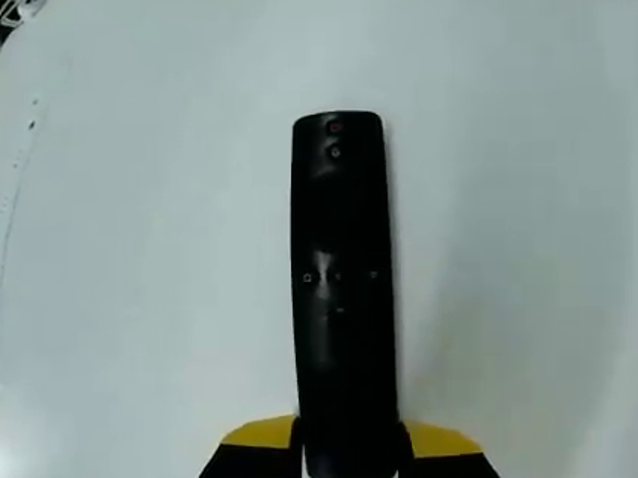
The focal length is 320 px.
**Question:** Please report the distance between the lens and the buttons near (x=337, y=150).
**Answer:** 11.3 cm

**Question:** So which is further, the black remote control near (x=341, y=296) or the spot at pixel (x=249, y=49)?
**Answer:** The spot at pixel (x=249, y=49)

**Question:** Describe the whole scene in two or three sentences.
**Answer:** A slim black remote control lies on a plain, pale surface, pointing away from the camera. Its near end sits between two black and yellow gripper fingers at the bottom of the view.

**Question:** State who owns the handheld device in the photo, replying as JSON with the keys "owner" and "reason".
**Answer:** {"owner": null, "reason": "The photo can't show who owns it."}

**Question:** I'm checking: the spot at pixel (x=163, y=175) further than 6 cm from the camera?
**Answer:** Yes

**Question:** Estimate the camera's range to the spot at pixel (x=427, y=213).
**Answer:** 12.3 cm

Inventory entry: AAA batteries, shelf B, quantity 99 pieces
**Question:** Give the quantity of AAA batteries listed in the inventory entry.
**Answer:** The entry lists 99 pieces.

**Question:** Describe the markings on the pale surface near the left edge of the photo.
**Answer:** There are a few small dark specks and a faint line on the surface there.

